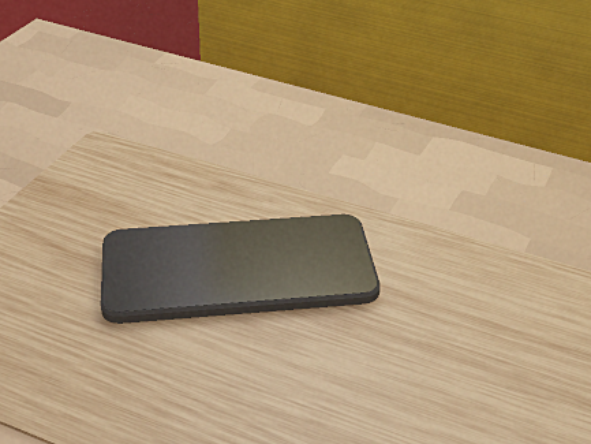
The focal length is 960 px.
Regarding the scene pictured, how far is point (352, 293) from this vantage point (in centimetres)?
51.8

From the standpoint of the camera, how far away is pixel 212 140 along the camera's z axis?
2.133 ft

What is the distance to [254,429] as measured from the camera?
45.4cm

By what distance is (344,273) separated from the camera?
20.86 inches

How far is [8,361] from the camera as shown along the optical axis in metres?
0.485

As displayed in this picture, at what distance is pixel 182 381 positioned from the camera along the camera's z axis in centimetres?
47.7

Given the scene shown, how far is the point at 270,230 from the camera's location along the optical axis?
55.8cm

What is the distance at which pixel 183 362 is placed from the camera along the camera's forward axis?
48.7cm
